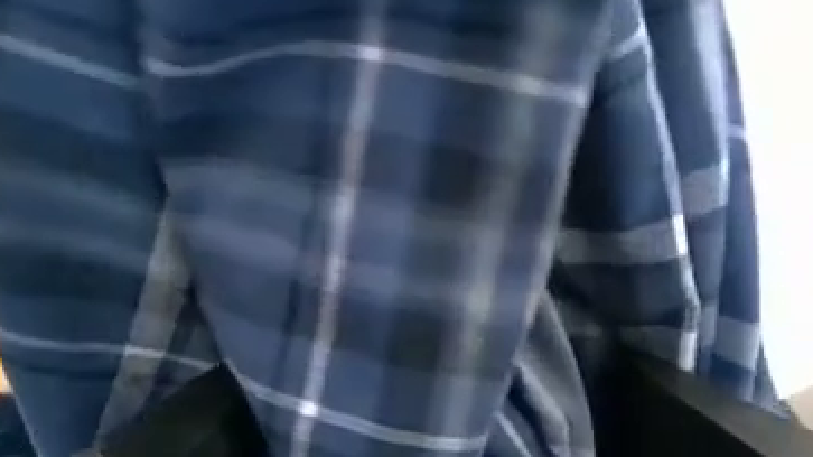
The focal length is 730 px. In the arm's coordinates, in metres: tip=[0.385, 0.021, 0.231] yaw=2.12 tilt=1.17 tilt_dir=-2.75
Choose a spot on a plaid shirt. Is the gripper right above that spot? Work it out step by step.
Plaid shirt: pixel (384, 308)
Where the gripper would land: (440, 388)
Gap right in the picture ~ -0.018 m
Gap up in the picture ~ -0.011 m (measured in the arm's xy plane; from this camera angle, the point appears above the landing spot)
Picture right, in the arm's axes = (cos(yaw), sin(yaw)) = (cos(2.12), sin(2.12)) = (-0.522, 0.853)
Picture up, in the arm's axes = (-sin(yaw), cos(yaw)) = (-0.853, -0.522)
Move = gap right * picture right + gap up * picture up = -0.018 * (-0.522, 0.853) + (-0.011) * (-0.853, -0.522) = (0.019, -0.010) m
Goal = tip + move = (0.385, 0.021) + (0.019, -0.010) = (0.404, 0.011) m
Distance to move = sqrt(0.019**2 + (-0.010)**2) = 0.021 m
Lined up (within 0.02 m)? 0.021 >= 0.02, so no
